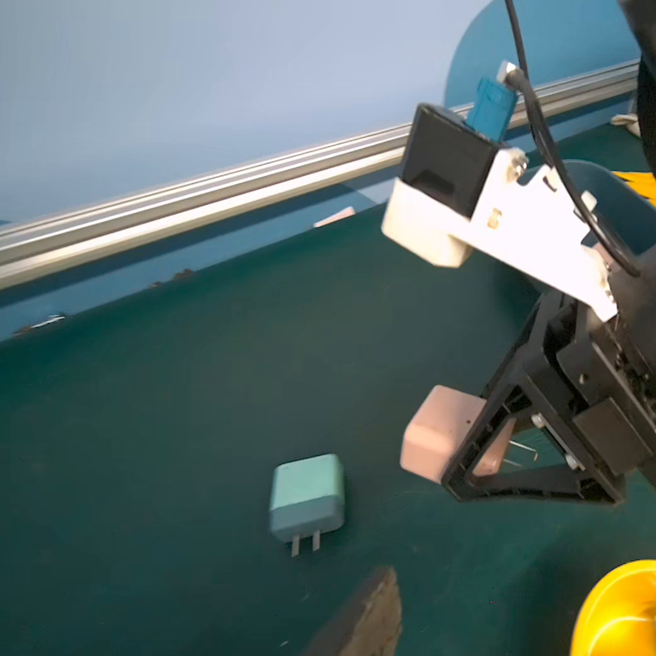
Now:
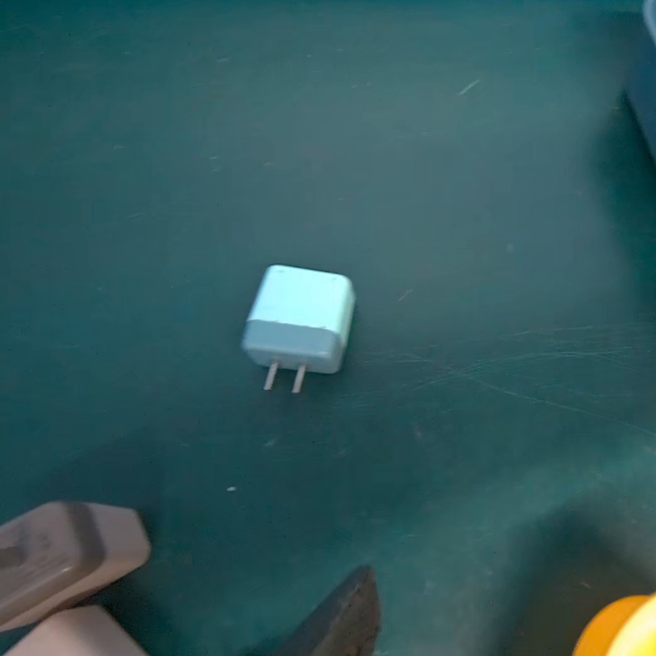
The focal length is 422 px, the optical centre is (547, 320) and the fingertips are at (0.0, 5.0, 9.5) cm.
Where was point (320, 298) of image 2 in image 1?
[318, 475]
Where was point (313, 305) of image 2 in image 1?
[314, 482]
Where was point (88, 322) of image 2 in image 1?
[153, 557]
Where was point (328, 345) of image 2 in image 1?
[332, 506]
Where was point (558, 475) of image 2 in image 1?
[526, 539]
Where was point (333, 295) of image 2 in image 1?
[326, 469]
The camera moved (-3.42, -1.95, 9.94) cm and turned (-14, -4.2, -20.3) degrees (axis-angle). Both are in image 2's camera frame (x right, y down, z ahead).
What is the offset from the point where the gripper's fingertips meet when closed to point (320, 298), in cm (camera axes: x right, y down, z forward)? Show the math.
Match in image 1: (318, 475)
Lens distortion: small, but non-square pixels can throw off triangulation
Depth by eye ≈ 20.9 cm
Right of the camera = (x - centre x) * depth / focal length = (320 - 547) * 20.9 / 422 = -11.2 cm
Down from the camera = (y - centre y) * depth / focal length = (298 - 320) * 20.9 / 422 = -1.1 cm
Offset = (right, down, depth) - fingertips = (-11.2, -1.1, 20.9) - (0.0, 5.0, 9.5) = (-11.2, -6.1, 11.4) cm
Would the fingertips close on that exact spot? no
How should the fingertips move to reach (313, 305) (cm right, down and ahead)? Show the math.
Match in image 1: (314, 482)
Lens distortion: small, but non-square pixels can throw off triangulation
Depth by eye ≈ 20.7 cm
Right of the camera = (x - centre x) * depth / focal length = (313 - 547) * 20.7 / 422 = -11.5 cm
Down from the camera = (y - centre y) * depth / focal length = (305 - 320) * 20.7 / 422 = -0.7 cm
Offset = (right, down, depth) - fingertips = (-11.5, -0.7, 20.7) - (0.0, 5.0, 9.5) = (-11.5, -5.7, 11.2) cm
Would the fingertips close on that exact spot? no
